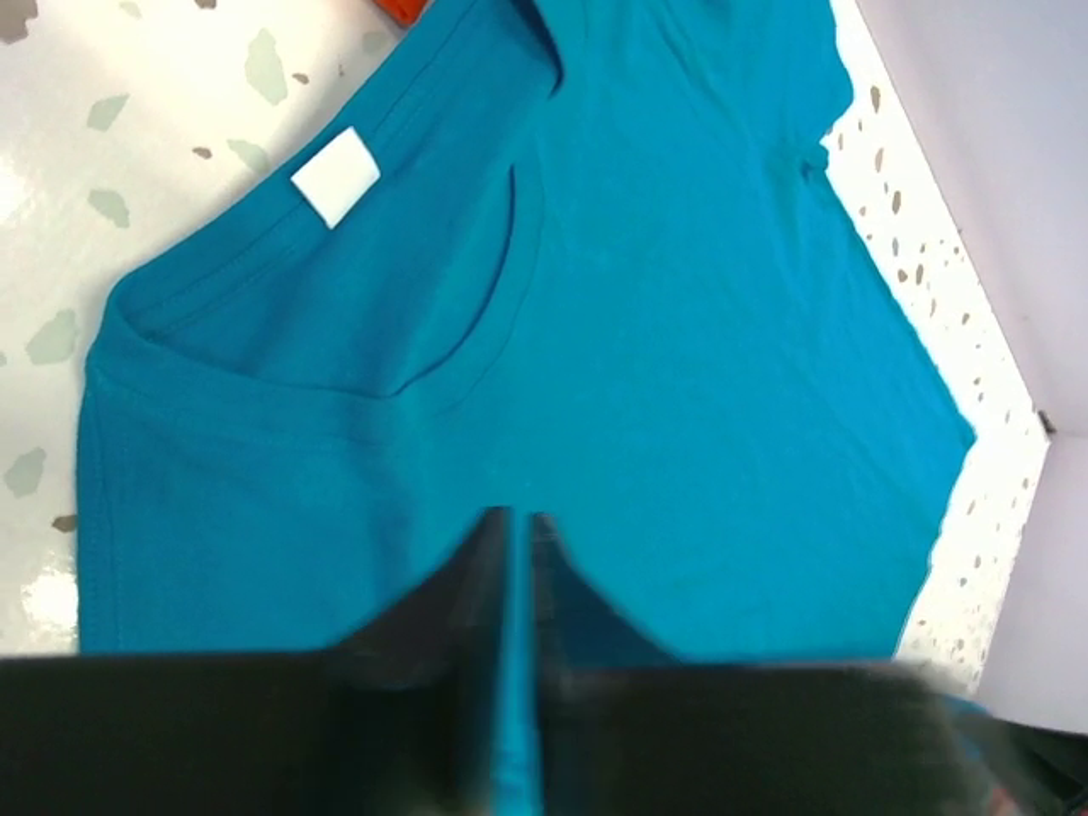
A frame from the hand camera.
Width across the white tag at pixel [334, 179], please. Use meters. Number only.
0.027

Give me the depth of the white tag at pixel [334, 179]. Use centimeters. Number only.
22.3

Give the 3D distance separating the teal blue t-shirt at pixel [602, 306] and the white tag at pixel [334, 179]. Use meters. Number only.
0.134

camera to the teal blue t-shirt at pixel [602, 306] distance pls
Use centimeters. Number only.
31.1

